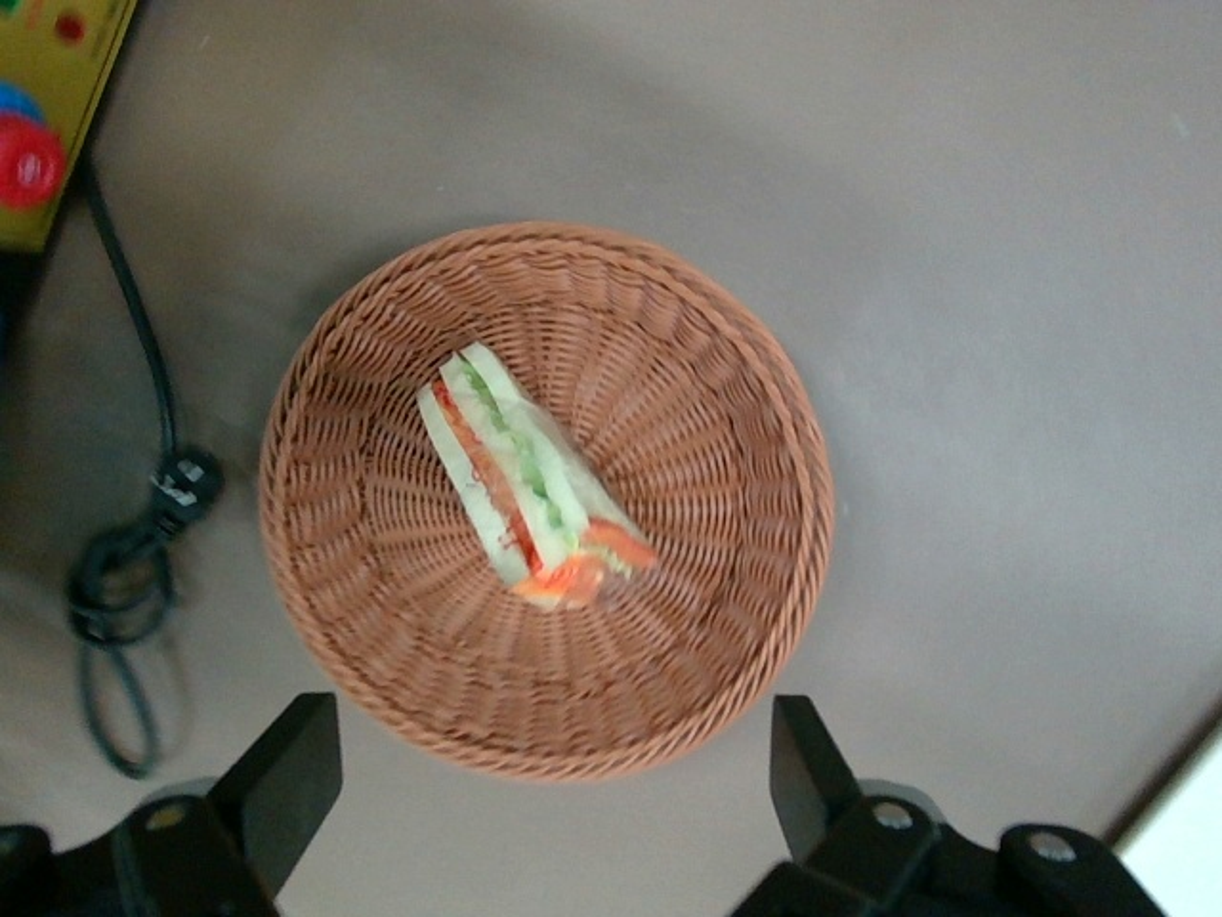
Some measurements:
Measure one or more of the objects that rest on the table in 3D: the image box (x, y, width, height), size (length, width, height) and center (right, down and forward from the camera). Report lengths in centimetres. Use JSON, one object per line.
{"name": "black power cable", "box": [67, 160, 156, 618], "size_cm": [34.8, 9.6, 3.1], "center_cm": [-27.2, 1.6, 43.0]}

